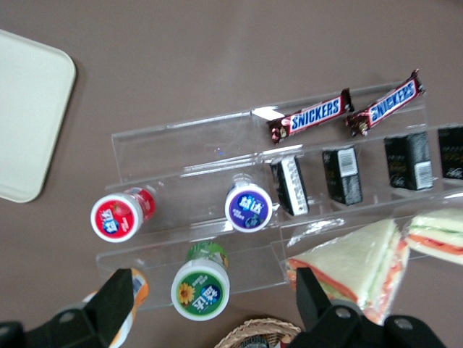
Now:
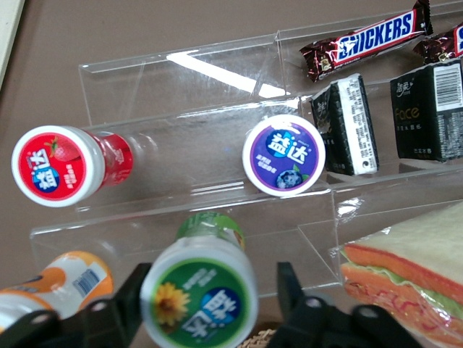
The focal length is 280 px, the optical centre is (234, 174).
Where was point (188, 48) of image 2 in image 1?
[187, 120]
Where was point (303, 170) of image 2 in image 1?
[260, 216]
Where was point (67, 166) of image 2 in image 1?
[123, 218]
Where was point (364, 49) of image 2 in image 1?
[309, 123]
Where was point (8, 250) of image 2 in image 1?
[57, 267]
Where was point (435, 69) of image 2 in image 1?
[339, 151]
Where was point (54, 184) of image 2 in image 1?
[115, 229]
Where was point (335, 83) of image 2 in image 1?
[280, 161]
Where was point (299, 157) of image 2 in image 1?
[257, 209]
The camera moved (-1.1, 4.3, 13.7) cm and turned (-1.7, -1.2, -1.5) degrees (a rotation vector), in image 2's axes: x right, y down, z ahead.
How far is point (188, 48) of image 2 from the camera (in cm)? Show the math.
In image 1: (187, 120)
Lens distortion: small
With the camera's turn undone = (187, 120) rotated by (1.7, 1.2, 1.5) degrees = (194, 110)
Disparity in y = 110 - 48 = 62 px
Pixels from centre = 110 - 174 = -64 px
Depth = (focal length * move down - pixels from centre * move ahead) / disparity = (280 * 4.3 - (-64) * 13.7) / 62 = (1204 - (-876.8)) / 62 = 2080.8 / 62 = 33.6 cm
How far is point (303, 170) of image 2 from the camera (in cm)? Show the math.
In image 1: (260, 216)
Lens distortion: small
With the camera's turn undone = (260, 216) rotated by (1.7, 1.2, 1.5) degrees = (265, 208)
Disparity in x = 265 - 303 = -38 px
Pixels from centre = 265 - 234 = 31 px
Depth = (focal length * move right - pixels from centre * move ahead) / disparity = (280 * (-1.1) - 31 * 13.7) / (-38) = (-308 - 424.7) / (-38) = -732.7 / (-38) = 19.3 cm
